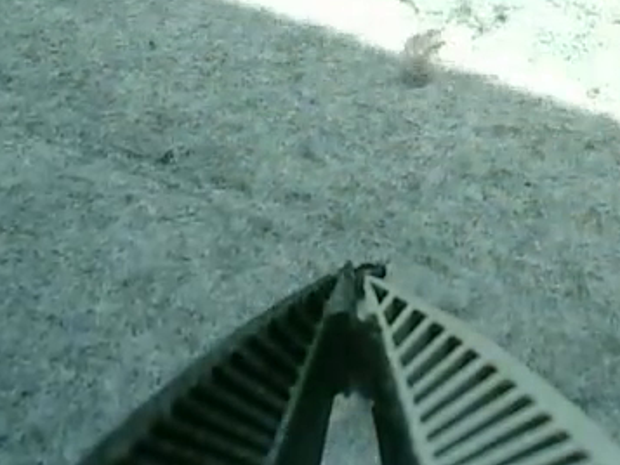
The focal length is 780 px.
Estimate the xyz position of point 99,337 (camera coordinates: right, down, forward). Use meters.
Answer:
(-0.058, 0.029, 0.231)

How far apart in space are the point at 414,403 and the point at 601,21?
0.824 feet

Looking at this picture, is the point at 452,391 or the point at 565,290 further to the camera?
the point at 565,290

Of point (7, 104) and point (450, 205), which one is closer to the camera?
point (450, 205)

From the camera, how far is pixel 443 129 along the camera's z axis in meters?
0.272

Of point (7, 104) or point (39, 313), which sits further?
point (7, 104)

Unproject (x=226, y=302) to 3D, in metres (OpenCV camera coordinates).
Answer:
(-0.024, 0.020, 0.236)

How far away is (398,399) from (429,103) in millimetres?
189

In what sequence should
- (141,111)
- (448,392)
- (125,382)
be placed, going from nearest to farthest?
1. (448,392)
2. (125,382)
3. (141,111)

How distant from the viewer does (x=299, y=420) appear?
4.12 inches

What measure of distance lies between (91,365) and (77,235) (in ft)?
0.143

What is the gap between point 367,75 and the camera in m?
0.285

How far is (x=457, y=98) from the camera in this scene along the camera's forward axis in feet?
0.918

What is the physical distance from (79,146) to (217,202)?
5.2 cm

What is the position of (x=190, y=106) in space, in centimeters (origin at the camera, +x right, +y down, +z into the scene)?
(-4.2, -4.4, 27.7)

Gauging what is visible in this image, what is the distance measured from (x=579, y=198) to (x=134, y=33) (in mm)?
173

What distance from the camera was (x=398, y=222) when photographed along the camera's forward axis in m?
0.251

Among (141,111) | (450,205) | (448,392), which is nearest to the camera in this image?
(448,392)

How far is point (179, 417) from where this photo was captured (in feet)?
0.325

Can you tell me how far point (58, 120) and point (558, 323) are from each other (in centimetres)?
17.7

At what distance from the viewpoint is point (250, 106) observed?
0.277 m

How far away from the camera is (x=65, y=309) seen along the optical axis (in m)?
0.236

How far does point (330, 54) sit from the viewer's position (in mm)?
292
